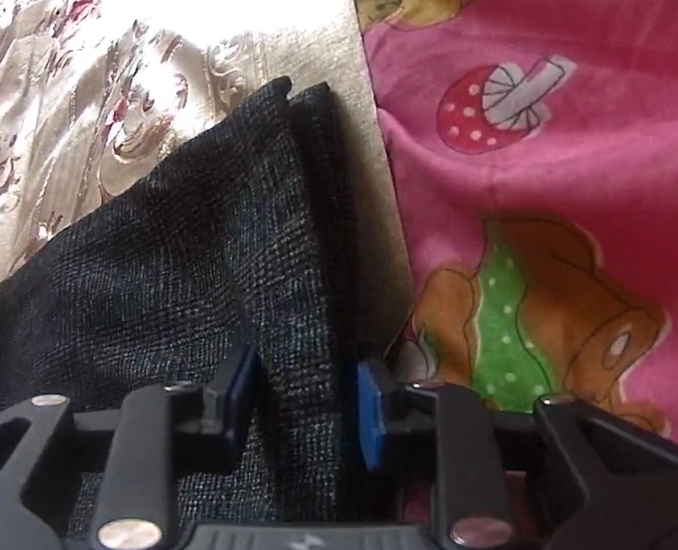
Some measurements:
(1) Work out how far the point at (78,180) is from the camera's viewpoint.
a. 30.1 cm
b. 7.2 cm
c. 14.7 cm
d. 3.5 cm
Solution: a. 30.1 cm
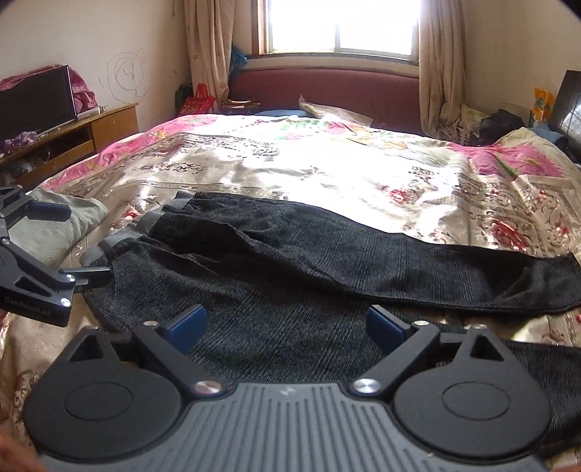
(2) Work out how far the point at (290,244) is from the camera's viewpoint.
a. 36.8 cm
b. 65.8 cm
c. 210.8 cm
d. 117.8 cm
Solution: a. 36.8 cm
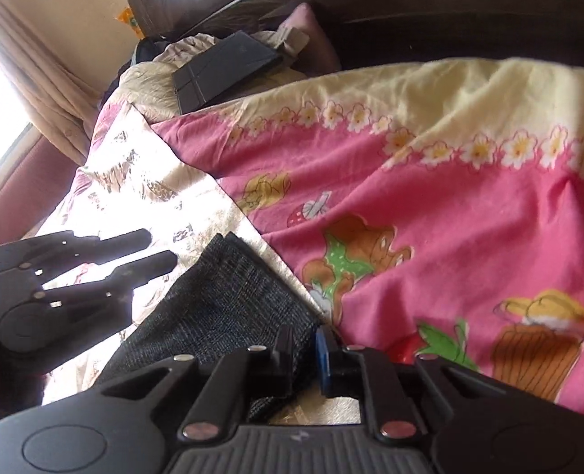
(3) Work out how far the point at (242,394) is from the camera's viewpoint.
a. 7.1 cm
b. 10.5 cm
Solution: a. 7.1 cm
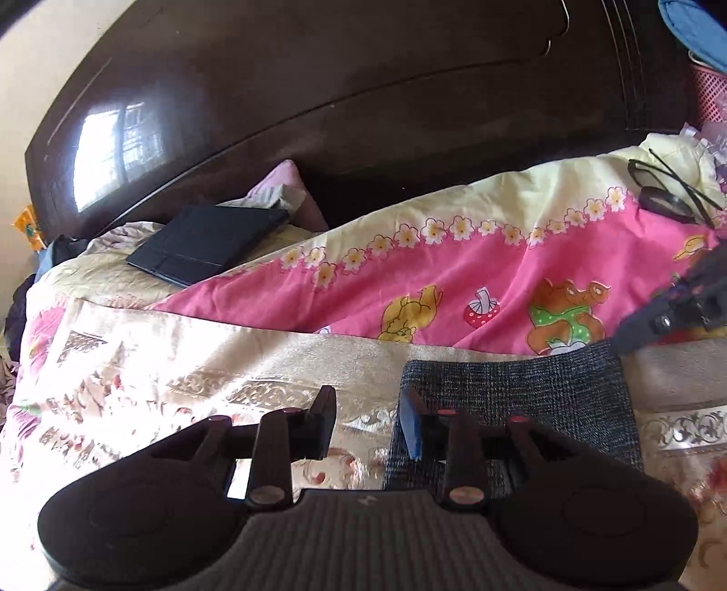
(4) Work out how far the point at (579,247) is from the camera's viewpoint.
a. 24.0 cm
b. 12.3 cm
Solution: a. 24.0 cm
